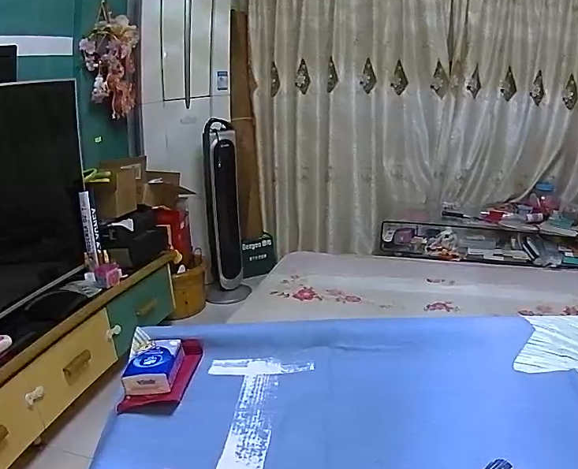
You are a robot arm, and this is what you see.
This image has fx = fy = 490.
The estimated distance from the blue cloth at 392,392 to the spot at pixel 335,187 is 258 cm.
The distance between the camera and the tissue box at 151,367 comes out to 47 cm.
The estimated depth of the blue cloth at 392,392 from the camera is 45 cm.
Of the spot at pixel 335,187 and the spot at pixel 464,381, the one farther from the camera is the spot at pixel 335,187.
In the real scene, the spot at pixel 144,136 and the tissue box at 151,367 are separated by 227 cm, point to point.
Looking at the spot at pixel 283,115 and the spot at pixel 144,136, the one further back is the spot at pixel 283,115.
